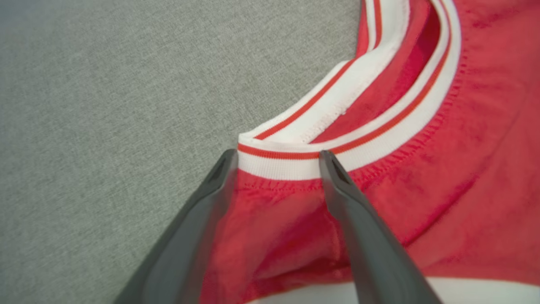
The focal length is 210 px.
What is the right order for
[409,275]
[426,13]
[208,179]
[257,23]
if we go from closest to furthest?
[409,275]
[208,179]
[426,13]
[257,23]

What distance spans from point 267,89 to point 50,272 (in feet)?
0.491

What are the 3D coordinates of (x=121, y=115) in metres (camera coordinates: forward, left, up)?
(0.120, 0.087, 0.018)

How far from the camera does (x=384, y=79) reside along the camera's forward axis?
0.103 m

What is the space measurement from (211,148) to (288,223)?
5.5 cm

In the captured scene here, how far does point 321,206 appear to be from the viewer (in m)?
0.095

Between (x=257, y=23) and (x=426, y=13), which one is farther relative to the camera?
(x=257, y=23)

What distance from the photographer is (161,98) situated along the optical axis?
0.121 m

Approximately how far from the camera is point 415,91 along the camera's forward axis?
0.100 meters

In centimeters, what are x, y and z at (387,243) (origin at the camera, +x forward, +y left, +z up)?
(6.1, -3.5, -3.0)

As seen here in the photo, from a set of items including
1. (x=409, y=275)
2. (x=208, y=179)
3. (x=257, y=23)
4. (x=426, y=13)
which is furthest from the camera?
(x=257, y=23)

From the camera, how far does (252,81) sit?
120 mm

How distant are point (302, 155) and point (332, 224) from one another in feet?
0.113

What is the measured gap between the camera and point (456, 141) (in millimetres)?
96

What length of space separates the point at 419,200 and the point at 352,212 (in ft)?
0.136

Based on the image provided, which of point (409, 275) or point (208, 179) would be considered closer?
point (409, 275)

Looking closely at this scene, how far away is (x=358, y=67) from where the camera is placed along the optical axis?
10.8 cm

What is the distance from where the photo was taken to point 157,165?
0.359 feet

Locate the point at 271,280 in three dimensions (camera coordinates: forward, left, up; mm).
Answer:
(89, -1, -59)

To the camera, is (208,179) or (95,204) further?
(95,204)

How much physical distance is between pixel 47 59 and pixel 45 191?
0.329 ft

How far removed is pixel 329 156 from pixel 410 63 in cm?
6.6

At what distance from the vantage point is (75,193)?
0.108 metres
